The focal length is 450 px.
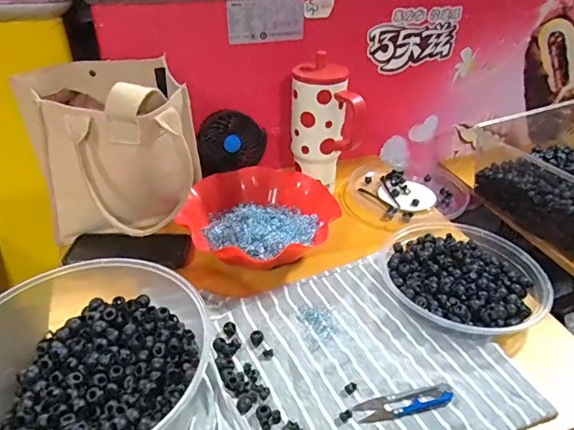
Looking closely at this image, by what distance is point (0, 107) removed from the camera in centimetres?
69.5

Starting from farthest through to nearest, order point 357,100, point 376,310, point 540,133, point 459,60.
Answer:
1. point 540,133
2. point 459,60
3. point 357,100
4. point 376,310

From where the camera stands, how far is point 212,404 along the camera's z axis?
0.45 meters

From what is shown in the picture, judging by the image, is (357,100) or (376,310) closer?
(376,310)

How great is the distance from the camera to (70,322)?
18.85 inches

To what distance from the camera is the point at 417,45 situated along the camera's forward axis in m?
0.83

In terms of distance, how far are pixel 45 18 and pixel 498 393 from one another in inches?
29.37

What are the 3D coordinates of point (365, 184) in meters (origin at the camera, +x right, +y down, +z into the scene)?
(0.146, -0.057, 0.835)

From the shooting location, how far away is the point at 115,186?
617mm

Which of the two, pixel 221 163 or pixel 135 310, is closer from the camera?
pixel 135 310

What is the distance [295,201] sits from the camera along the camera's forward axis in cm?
75.4

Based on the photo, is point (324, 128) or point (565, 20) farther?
point (565, 20)

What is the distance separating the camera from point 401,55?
84.0 cm

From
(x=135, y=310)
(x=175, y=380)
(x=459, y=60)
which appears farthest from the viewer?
(x=459, y=60)

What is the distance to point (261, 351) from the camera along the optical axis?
51.3 centimetres

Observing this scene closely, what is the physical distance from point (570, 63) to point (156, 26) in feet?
2.83

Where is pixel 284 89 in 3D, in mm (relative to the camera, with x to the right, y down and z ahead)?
(-4, -226, 816)

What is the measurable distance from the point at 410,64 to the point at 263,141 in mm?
323

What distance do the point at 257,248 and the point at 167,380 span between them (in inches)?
8.13

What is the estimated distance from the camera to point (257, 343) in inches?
20.43

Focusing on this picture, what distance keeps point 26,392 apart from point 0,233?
44.1 centimetres

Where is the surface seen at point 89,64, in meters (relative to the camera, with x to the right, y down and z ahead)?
(-0.297, -0.226, 0.681)
